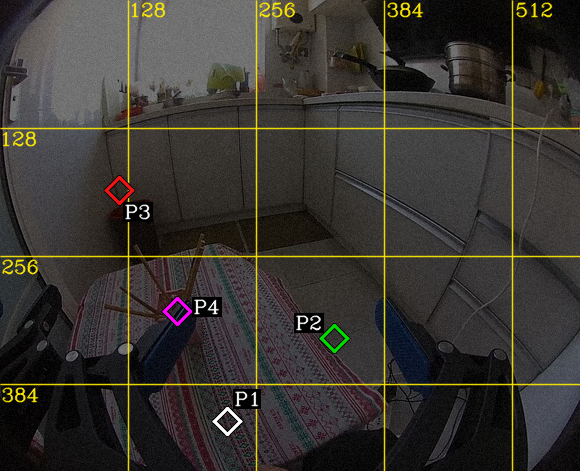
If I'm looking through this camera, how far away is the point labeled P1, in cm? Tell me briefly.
About 27.0 cm.

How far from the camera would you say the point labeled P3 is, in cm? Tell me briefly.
Maybe 105.4 cm.

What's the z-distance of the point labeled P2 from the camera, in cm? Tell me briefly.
Estimated at 70.9 cm.

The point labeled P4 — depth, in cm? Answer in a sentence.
The depth is 8.6 cm.

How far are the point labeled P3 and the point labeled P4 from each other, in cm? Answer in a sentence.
They're about 140.4 cm apart.

